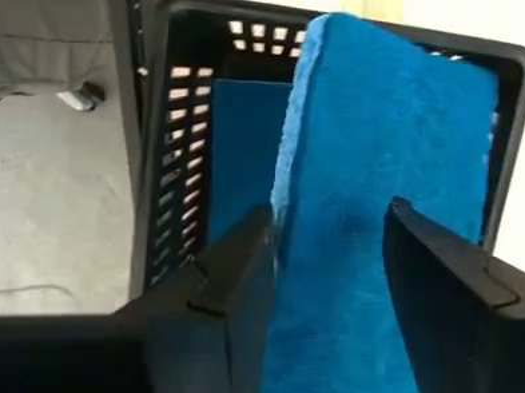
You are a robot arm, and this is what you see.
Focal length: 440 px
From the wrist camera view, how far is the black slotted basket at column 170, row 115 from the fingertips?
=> Around 0.064 m
